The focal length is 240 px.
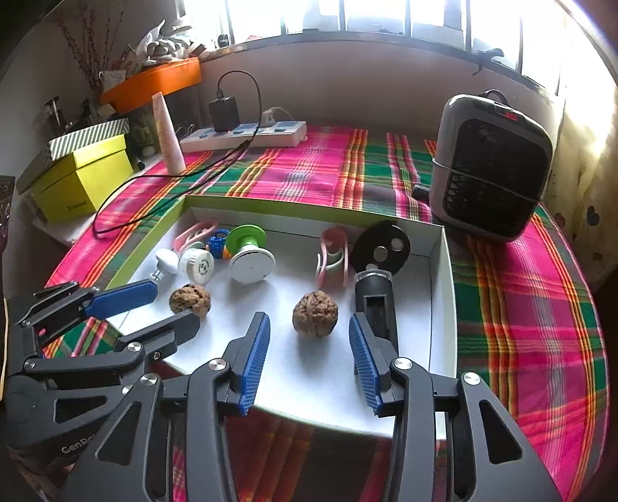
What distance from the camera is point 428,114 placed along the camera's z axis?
39.4 centimetres

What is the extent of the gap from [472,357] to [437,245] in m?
0.089

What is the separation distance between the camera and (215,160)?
0.358 m

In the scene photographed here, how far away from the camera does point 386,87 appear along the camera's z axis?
0.388 meters

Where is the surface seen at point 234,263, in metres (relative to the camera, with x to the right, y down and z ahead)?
(-0.050, 0.003, 0.159)

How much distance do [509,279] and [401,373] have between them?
18.1cm

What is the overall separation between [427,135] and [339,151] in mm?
260

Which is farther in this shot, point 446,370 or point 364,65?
point 364,65

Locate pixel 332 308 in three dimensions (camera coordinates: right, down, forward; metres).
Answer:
(0.015, 0.029, 0.138)

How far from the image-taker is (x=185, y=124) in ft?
1.602

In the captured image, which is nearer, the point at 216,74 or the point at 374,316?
the point at 374,316

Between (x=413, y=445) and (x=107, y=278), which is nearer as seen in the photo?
(x=413, y=445)

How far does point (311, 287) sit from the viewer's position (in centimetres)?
17.4

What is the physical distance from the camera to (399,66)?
13.57 inches

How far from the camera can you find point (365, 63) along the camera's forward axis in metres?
0.364

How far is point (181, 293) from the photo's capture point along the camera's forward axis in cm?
14.1

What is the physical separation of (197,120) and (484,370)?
742 mm

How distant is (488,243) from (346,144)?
10.67 inches

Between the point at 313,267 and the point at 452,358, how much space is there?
12.1 centimetres

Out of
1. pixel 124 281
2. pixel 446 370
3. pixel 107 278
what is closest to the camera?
pixel 446 370

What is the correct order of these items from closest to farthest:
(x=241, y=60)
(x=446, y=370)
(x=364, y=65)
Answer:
(x=446, y=370) < (x=364, y=65) < (x=241, y=60)

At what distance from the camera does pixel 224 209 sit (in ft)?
0.692

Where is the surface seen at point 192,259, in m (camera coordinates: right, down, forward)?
(-0.086, 0.000, 0.165)
